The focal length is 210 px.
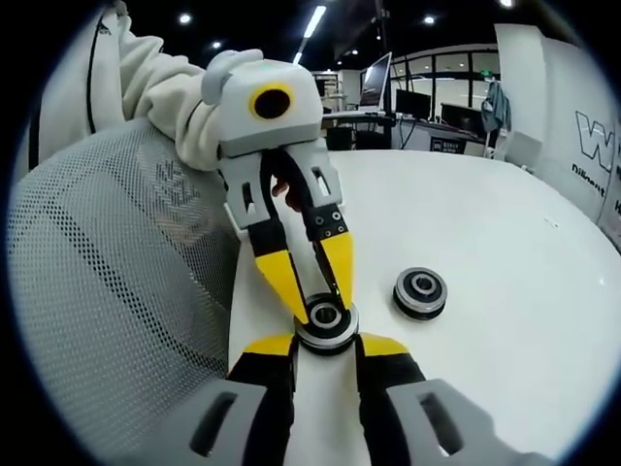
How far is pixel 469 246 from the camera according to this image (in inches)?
7.73

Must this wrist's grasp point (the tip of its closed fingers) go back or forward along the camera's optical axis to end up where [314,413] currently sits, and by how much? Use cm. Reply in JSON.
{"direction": "back", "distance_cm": 3.9}

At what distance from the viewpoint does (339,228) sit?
13.6 centimetres

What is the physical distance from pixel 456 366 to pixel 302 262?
0.16m

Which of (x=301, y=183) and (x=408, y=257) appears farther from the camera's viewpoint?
(x=408, y=257)

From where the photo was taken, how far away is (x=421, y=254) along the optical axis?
19.1 cm

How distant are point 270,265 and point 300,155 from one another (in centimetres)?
8.3

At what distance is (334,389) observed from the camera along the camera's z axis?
98 mm

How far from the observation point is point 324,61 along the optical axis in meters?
3.50

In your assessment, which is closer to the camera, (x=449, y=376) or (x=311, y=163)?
(x=449, y=376)

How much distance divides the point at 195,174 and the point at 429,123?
240.3 centimetres

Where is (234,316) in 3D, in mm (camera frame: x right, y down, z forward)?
(-68, 61, 144)

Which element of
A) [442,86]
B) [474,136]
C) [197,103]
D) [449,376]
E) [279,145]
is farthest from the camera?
[442,86]

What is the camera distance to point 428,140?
1.65 meters

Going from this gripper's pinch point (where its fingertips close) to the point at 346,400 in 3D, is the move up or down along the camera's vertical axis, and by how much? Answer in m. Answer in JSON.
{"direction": "down", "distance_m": 0.032}

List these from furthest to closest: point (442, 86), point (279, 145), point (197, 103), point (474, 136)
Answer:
point (442, 86) → point (474, 136) → point (197, 103) → point (279, 145)

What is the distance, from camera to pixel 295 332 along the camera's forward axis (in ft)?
0.42

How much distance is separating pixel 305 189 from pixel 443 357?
0.15 meters

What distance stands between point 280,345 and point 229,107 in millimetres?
138

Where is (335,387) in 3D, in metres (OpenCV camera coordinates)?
(0.009, 0.089, 0.099)

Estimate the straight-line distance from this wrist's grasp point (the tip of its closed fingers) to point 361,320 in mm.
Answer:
29

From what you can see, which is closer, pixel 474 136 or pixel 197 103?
pixel 197 103

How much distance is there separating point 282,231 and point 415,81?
185.80 inches

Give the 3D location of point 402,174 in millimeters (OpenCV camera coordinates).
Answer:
(171, -133, 390)

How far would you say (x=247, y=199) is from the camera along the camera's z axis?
0.447ft

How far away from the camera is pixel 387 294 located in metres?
0.16

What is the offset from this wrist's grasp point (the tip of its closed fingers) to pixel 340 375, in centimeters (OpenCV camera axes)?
(0.8, 2.2, -1.9)
